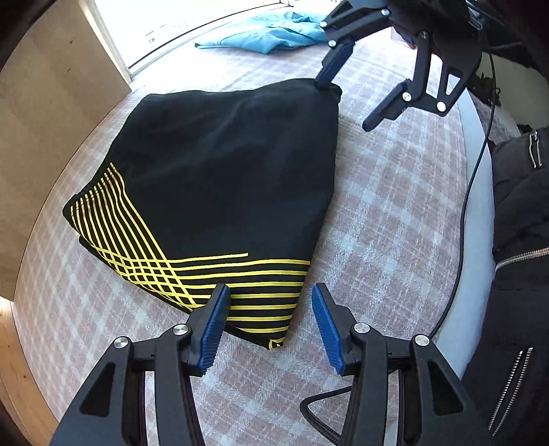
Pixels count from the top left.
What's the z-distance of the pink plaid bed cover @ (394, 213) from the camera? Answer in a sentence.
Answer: The distance between the lens and the pink plaid bed cover @ (394, 213) is 17.2 cm.
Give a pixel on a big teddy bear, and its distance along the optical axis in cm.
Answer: I can't tell, because I don't see any big teddy bear.
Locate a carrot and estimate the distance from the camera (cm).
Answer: I can't tell, because I don't see any carrot.
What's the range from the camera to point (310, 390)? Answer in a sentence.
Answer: Point (310, 390) is at a depth of 13.1 cm.
